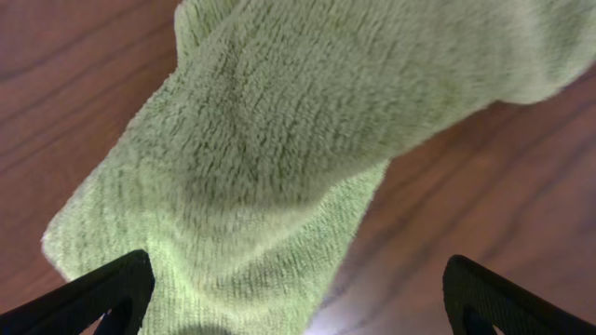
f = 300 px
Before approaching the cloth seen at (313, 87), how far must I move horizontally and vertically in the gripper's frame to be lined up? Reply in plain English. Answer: Move the gripper 0.6 cm to the right and 5.2 cm up.
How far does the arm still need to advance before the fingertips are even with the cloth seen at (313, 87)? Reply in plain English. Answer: Close to 3.7 cm.
